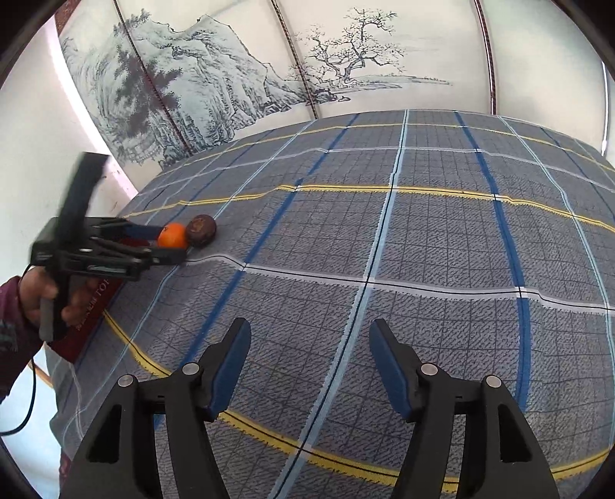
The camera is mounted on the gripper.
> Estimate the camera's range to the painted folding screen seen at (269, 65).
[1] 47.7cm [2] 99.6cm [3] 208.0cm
[1]
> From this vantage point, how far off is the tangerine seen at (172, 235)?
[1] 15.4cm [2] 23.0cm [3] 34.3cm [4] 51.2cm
[2]
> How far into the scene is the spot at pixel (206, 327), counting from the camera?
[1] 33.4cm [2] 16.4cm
[2]
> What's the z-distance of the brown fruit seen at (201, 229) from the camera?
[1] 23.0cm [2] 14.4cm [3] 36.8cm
[1]
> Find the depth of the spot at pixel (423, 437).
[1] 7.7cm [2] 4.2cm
[2]
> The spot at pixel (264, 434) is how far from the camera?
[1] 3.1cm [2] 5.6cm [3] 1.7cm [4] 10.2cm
[4]
